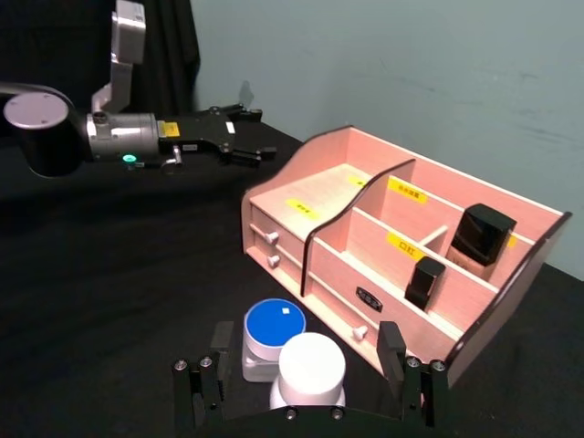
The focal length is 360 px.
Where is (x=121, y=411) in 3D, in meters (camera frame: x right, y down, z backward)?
(-0.143, 0.165, -0.304)

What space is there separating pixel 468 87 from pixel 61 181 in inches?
25.77

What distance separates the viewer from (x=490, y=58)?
1.515ft

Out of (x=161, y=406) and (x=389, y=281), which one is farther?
(x=389, y=281)

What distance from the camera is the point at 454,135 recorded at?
533 millimetres

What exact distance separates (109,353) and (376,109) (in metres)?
0.536

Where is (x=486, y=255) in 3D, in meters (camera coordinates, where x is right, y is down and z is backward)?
(0.170, 0.031, -0.307)

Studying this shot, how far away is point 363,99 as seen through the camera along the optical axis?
2.093 feet

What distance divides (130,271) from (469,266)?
0.377 meters

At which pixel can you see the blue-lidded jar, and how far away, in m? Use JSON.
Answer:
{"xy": [271, 332], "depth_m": 0.308}

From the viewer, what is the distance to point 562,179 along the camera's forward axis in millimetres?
446

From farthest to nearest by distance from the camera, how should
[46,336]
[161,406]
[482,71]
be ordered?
[482,71] > [46,336] > [161,406]

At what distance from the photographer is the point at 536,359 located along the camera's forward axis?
1.182 ft

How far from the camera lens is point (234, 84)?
0.934m

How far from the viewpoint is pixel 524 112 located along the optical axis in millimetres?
454

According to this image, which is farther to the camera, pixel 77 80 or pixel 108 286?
pixel 77 80

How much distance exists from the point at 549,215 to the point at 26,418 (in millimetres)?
498

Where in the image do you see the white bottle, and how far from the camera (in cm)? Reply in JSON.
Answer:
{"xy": [310, 369], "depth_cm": 18.5}

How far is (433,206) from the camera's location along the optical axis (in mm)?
377
